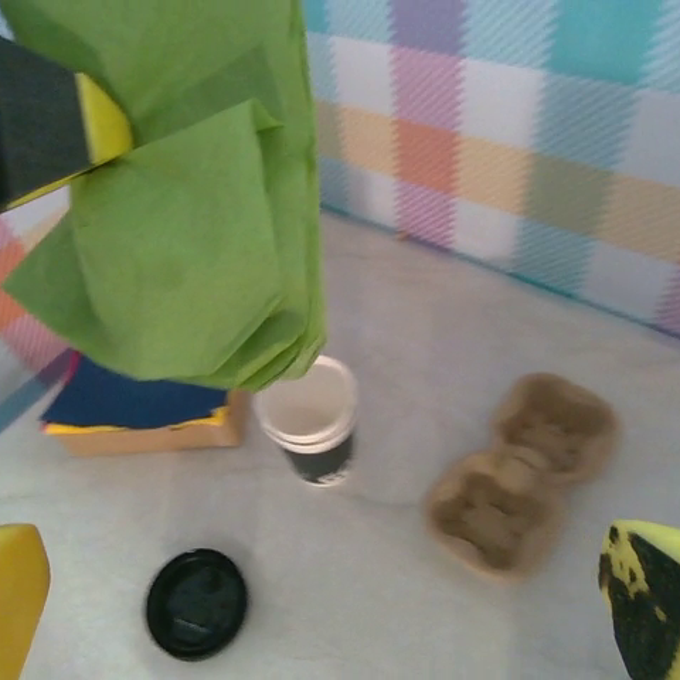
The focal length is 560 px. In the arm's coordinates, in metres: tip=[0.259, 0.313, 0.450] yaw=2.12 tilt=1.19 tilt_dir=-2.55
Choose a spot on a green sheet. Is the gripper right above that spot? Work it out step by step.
Green sheet: pixel (179, 272)
Where the gripper would land: below the image
Gap right in the image ≈ -0.061 m
Gap up in the image ≈ 0.134 m
Image right, in the arm's axes = (cos(yaw), sin(yaw)) = (cos(2.12), sin(2.12)) = (-0.522, 0.853)
Image up, in the arm's axes = (-sin(yaw), cos(yaw)) = (-0.853, -0.522)
Move = gap right * image right + gap up * image up = -0.061 * (-0.522, 0.853) + 0.134 * (-0.853, -0.522) = (-0.082, -0.122) m
Goal = tip + move = (0.259, 0.313) + (-0.082, -0.122) = (0.177, 0.191) m
Distance to move = sqrt((-0.082)^2 + (-0.122)^2) = 0.147 m
Lined up (within 0.02 m)? 0.147 >= 0.02, so no
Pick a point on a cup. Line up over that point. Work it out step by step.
Cup: pixel (308, 414)
Where the gripper would land: below the image
Gap right in the image ≈ -0.048 m
Gap up in the image ≈ 0.253 m
Image right, in the arm's axes = (cos(yaw), sin(yaw)) = (cos(2.12), sin(2.12)) = (-0.522, 0.853)
Image up, in the arm's axes = (-sin(yaw), cos(yaw)) = (-0.853, -0.522)
Move = gap right * image right + gap up * image up = -0.048 * (-0.522, 0.853) + 0.253 * (-0.853, -0.522) = (-0.191, -0.173) m
Goal = tip + move = (0.259, 0.313) + (-0.191, -0.173) = (0.068, 0.140) m
Distance to move = sqrt((-0.191)^2 + (-0.173)^2) = 0.258 m
Lined up already (within 0.02 m)? 0.258 >= 0.02, so no
